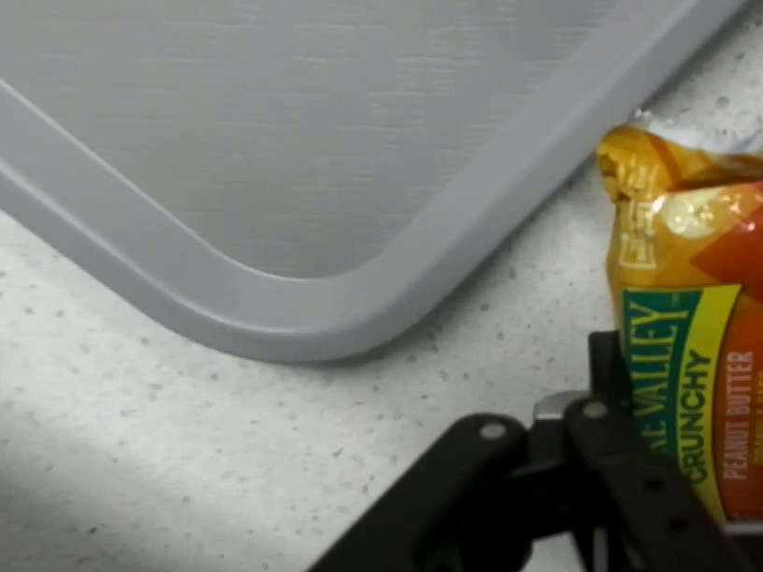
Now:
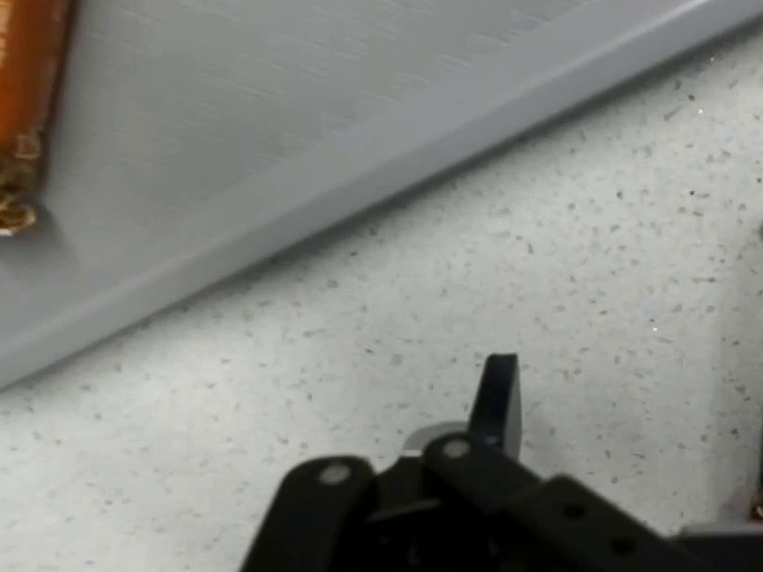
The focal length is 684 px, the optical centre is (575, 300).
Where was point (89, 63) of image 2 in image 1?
out of view
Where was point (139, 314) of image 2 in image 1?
[556, 180]
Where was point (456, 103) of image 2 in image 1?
out of view
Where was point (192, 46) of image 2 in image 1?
out of view
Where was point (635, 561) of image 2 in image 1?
on the gripper
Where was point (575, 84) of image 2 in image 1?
out of view
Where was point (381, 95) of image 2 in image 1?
out of view
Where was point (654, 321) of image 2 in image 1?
out of view
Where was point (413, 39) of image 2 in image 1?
out of view
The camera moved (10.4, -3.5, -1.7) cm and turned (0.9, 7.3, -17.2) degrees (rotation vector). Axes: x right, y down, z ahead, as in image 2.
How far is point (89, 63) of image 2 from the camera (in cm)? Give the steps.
Match in image 1: out of view, so can't triangulate
Estimated depth: about 18.0 cm
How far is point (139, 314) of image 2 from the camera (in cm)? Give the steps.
Match in image 1: (556, 180)
Lens distortion: small
Without the rotation = (556, 180) rotated by (-0.9, -7.3, 17.2) degrees = (505, 177)
Disparity in x = 505 - 139 = 366 px
Pixels from centre = 505 - 575 = -70 px
Depth = (focal length * move right - pixels from centre * move ahead) / disparity = (684 * 10.4 - (-70) * (-1.7)) / 366 = (7113.6 - 119) / 366 = 6994.6 / 366 = 19.1 cm
